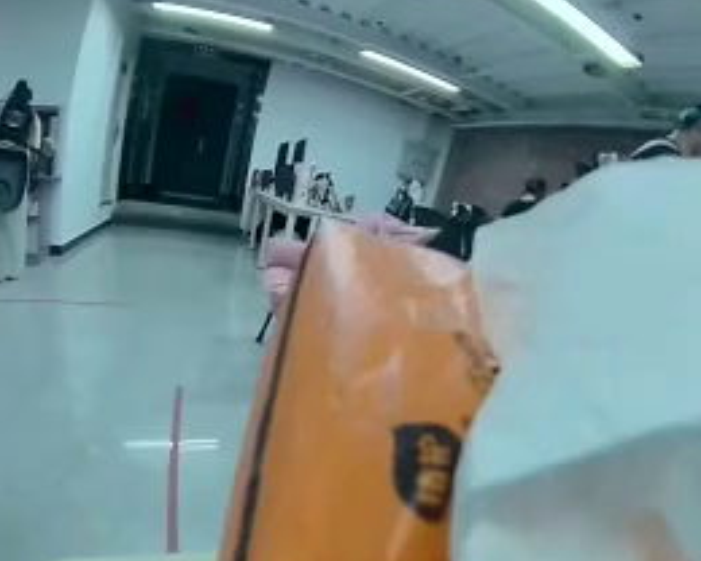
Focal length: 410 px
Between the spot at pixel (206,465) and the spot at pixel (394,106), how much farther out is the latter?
approximately 15.2 ft

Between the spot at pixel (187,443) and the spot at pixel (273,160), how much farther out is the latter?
approximately 14.7 ft

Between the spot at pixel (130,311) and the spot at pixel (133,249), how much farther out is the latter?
approximately 5.5 ft

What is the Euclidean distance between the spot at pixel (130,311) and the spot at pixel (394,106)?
approximately 15.3 ft

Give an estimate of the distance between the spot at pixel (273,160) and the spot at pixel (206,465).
approximately 16.8 ft

